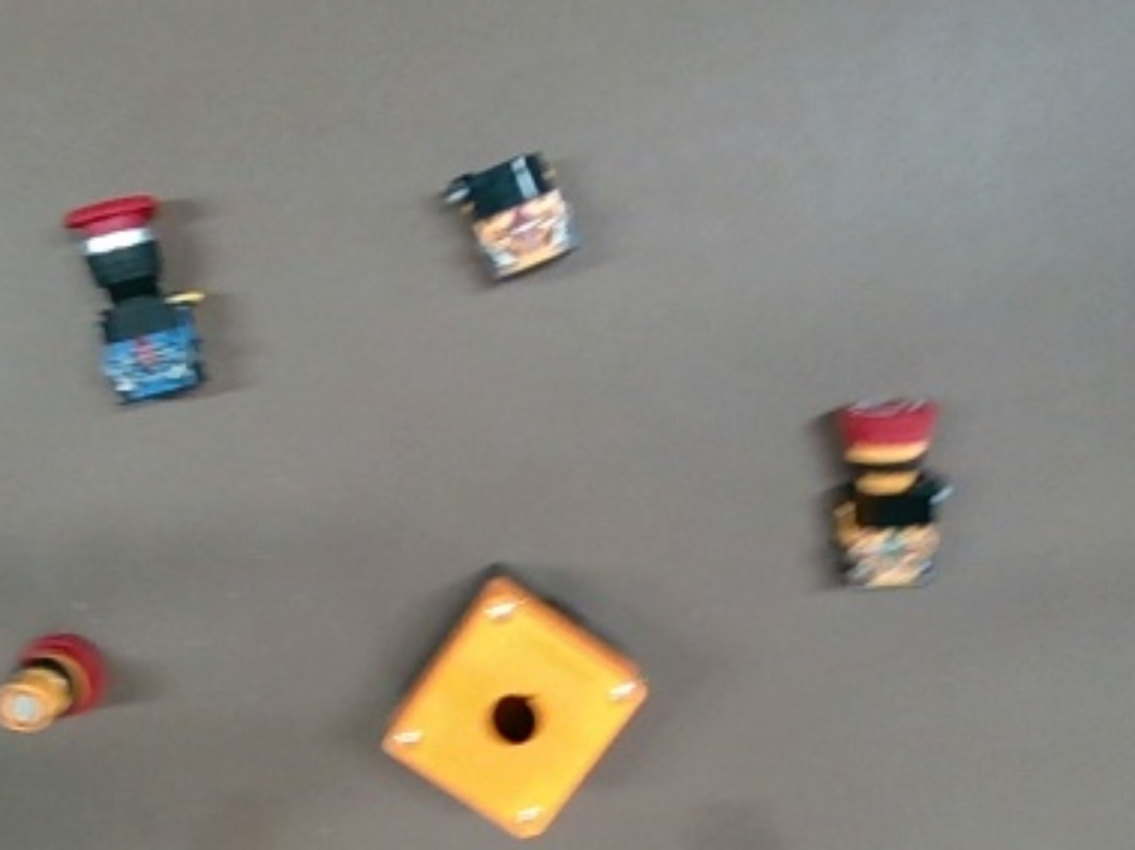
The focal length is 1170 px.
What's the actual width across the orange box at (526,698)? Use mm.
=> ~76 millimetres
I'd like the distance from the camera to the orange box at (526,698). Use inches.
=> ~18 inches
